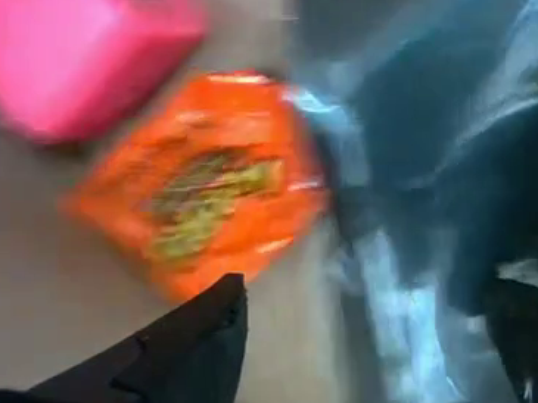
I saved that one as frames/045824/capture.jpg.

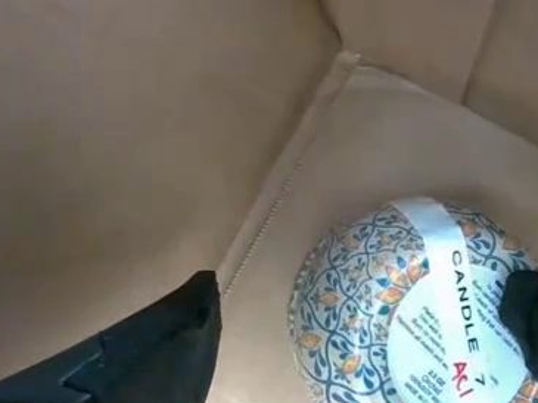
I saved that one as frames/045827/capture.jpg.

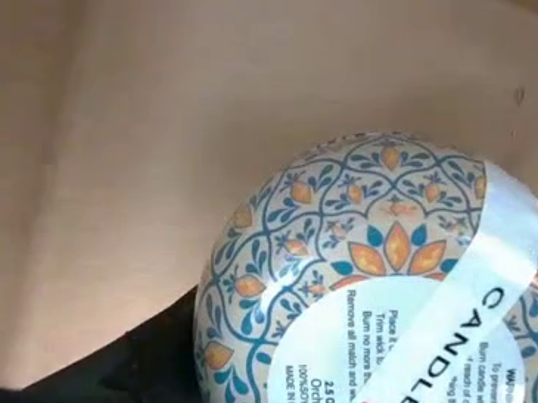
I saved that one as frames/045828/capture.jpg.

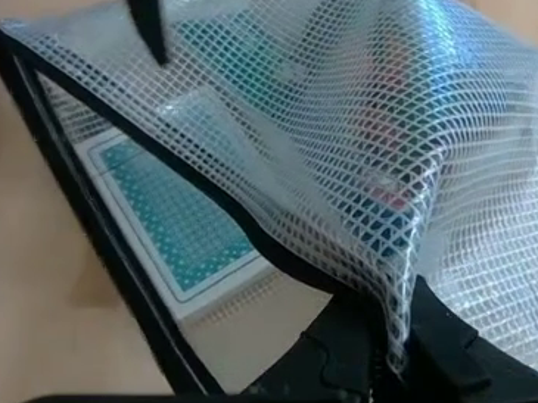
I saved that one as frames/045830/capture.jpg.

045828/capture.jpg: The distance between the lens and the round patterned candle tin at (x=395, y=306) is 6.5 cm.
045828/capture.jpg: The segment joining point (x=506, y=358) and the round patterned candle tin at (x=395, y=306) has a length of 1.8 cm.
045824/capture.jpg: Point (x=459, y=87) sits 10.2 cm from the camera.
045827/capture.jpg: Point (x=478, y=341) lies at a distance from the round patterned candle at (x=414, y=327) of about 1.5 cm.
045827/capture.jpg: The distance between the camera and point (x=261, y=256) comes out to 14.4 cm.
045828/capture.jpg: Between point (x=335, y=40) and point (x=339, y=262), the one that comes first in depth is point (x=339, y=262).
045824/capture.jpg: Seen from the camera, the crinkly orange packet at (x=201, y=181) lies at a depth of 14.0 cm.
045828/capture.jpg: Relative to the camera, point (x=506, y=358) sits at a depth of 6.3 cm.
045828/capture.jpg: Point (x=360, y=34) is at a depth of 13.7 cm.
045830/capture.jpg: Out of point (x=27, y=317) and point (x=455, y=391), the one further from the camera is point (x=27, y=317).
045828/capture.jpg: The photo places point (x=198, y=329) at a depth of 7.7 cm.
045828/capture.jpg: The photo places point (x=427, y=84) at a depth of 13.5 cm.
